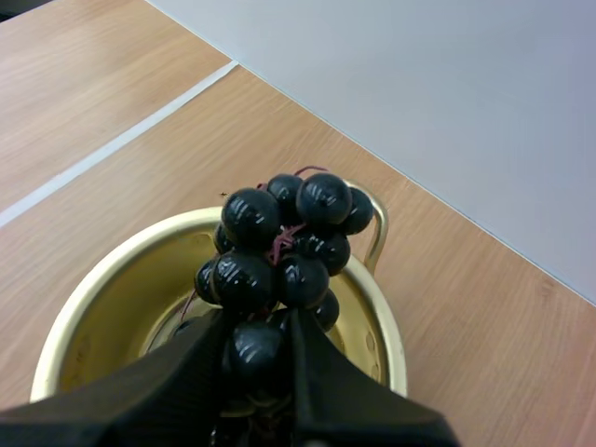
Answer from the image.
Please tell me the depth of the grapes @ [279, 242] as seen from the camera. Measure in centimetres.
12.7 centimetres
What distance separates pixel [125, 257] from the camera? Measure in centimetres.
18.2 centimetres
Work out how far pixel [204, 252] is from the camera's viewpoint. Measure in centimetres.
21.1 centimetres
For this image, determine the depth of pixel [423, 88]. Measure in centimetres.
30.8 centimetres
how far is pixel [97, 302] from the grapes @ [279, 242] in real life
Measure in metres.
0.109 metres
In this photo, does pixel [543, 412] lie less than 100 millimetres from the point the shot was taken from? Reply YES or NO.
NO
